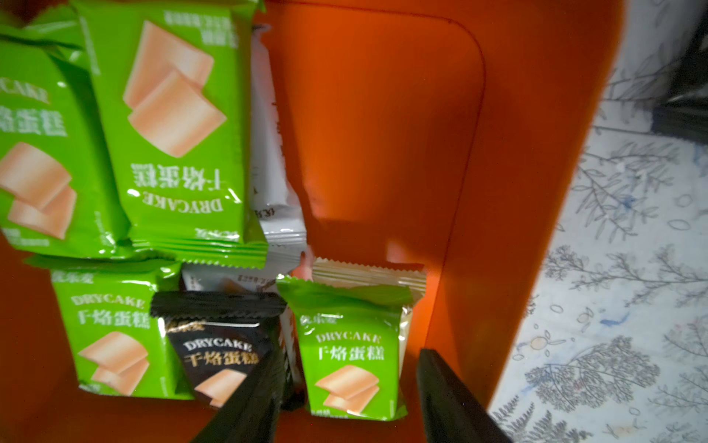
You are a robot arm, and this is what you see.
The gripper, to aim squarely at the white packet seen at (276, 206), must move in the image up.
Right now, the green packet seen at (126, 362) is 4.0 inches from the gripper tips.
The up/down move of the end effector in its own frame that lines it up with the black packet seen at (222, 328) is 0.4 inches up.
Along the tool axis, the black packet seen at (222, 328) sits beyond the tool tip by 0.3 inches.
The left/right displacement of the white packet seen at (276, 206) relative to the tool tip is 1.2 inches to the left.
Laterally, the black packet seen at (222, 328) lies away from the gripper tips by 2.0 inches to the left.
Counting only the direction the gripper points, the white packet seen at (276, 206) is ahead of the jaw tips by 1.3 inches.
